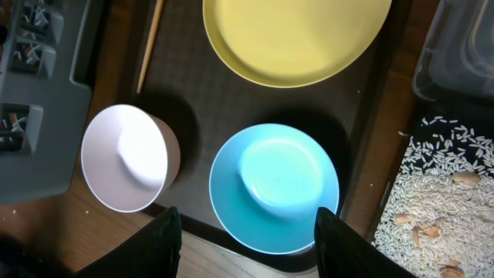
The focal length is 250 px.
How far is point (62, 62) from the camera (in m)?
0.30
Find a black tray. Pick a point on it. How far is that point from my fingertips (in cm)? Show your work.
Where the fingertips would meet: at (244, 229), depth: about 9.5 cm
Black tray: at (206, 101), depth: about 29.4 cm
Ahead = object depth - fingertip depth = 29.4 - 9.5 = 19.9 cm
Right of the fingertips: about -4.5 cm
Down from the fingertips: about -7.7 cm
Straight-line distance = sqrt(ahead^2 + right^2 + down^2) = sqrt(19.9^2 + (-4.5)^2 + (-7.7)^2) = 21.8 cm
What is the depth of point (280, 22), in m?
0.27
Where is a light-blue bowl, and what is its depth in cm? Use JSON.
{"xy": [273, 178], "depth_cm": 26.6}
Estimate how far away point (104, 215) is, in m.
0.35
